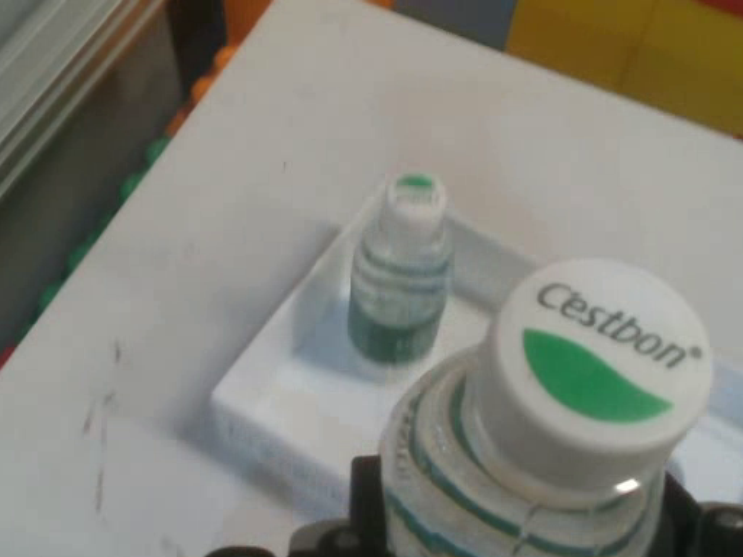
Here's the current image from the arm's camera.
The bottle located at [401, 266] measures 0.06 m across.
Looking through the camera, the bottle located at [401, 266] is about 0.49 m away.
